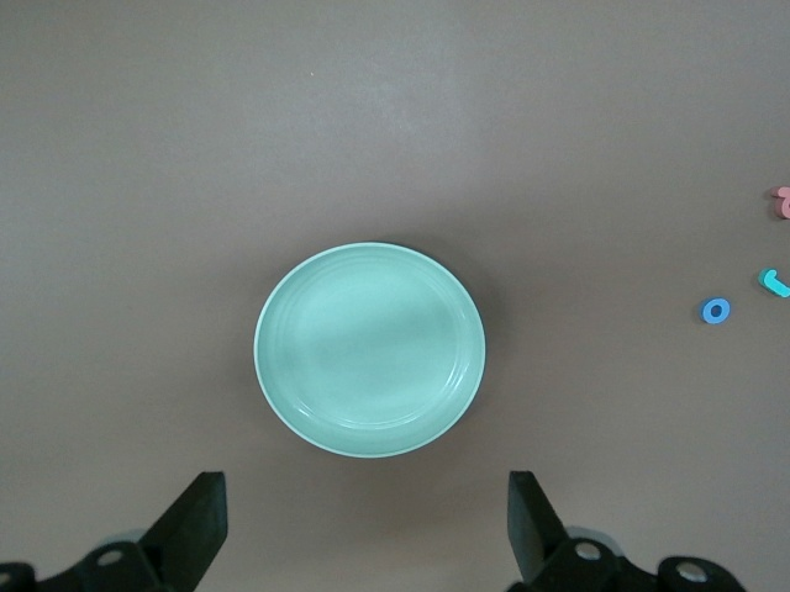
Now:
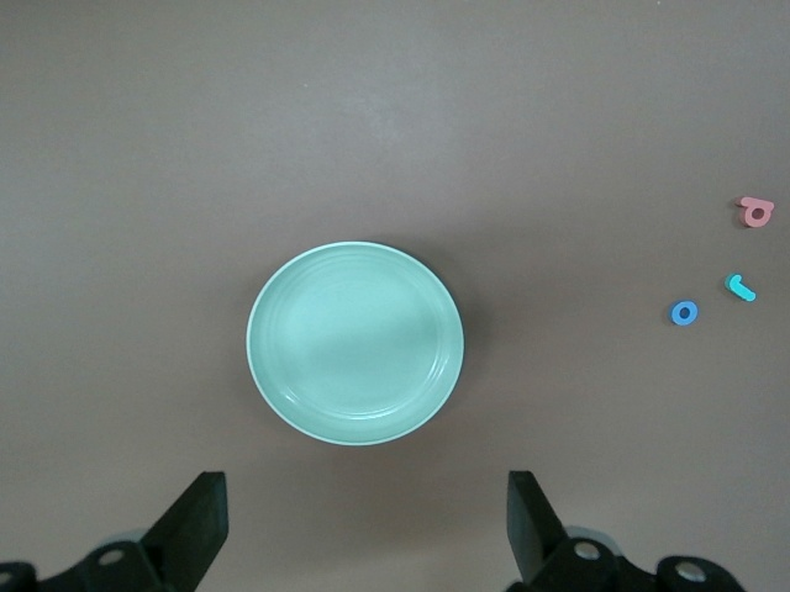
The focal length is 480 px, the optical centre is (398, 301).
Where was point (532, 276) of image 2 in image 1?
[556, 275]
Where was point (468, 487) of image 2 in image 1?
[488, 497]
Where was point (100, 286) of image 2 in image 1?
[94, 295]
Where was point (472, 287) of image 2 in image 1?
[492, 288]
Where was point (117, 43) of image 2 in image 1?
[106, 30]
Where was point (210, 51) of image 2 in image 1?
[207, 37]
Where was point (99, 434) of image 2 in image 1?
[97, 451]
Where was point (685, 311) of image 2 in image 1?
[717, 309]
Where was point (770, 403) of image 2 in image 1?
out of view
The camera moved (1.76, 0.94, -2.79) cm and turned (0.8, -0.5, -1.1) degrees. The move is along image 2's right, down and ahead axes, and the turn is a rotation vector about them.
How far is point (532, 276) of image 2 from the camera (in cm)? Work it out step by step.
In image 1: (556, 275)
Lens distortion: small
Corrected for the turn = (556, 275) rotated by (-0.8, 0.5, 1.1) degrees = (561, 285)
Parallax in x = 561 - 532 = 29 px
Pixels from centre = 561 - 398 = 163 px
Depth = (focal length · move right - pixels from centre · move ahead) / parallax = (480 · 1.76 - 163 · (-2.79)) / 29 = (844.8 - (-454.77)) / 29 = 1299.57 / 29 = 44.8 cm
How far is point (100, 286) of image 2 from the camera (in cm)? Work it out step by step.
In image 1: (94, 295)
Lens distortion: small
Corrected for the turn = (94, 295) rotated by (-0.8, 0.5, 1.1) degrees = (100, 296)
Parallax in y = 296 - 286 = 10 px
Pixels from centre = 296 - 301 = -5 px
Depth = (focal length · move down - pixels from centre · move ahead) / parallax = (480 · 0.94 - (-5) · (-2.79)) / 10 = (451.2 - 13.95) / 10 = 437.25 / 10 = 43.7 cm
